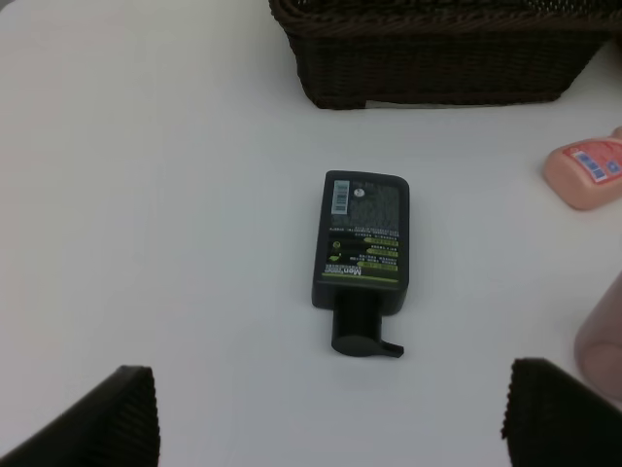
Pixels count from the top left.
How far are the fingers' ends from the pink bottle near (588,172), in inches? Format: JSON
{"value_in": 15.2}
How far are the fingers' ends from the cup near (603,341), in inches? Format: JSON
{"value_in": 11.5}
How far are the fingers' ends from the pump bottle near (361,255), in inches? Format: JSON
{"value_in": 10.9}
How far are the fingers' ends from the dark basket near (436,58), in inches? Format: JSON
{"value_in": 15.8}
